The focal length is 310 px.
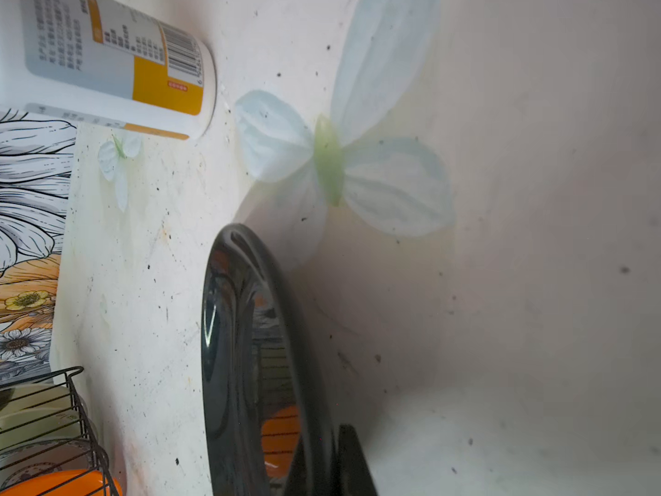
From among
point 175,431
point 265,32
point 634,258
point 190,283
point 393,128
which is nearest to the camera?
point 634,258

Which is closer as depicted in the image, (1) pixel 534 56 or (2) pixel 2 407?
(1) pixel 534 56

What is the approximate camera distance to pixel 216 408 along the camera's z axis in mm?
174

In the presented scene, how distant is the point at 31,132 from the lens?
1.148 ft

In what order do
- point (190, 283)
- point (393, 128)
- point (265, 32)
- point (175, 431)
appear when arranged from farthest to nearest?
point (175, 431) → point (190, 283) → point (265, 32) → point (393, 128)

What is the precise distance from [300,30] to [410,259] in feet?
0.31

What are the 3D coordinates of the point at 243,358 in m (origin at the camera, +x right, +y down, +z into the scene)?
(-0.045, 0.054, 0.157)

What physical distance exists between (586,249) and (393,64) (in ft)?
0.24

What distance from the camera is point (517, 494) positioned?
0.09m

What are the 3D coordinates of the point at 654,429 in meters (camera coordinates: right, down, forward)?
(0.071, 0.037, 0.066)

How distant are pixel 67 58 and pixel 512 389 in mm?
187

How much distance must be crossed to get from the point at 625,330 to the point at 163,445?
33.1 centimetres

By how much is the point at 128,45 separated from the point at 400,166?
0.12m

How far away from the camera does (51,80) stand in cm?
12.1

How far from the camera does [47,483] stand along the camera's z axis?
11.84 inches

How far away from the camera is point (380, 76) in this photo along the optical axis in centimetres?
10.4

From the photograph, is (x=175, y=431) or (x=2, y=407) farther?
(x=2, y=407)

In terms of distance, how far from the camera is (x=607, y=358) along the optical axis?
0.07 m

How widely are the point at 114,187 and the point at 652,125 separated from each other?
349mm

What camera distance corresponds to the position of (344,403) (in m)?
0.12

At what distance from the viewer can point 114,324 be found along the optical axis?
1.091ft

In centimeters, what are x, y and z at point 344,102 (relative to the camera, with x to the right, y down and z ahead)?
(0.5, -4.9, 11.5)
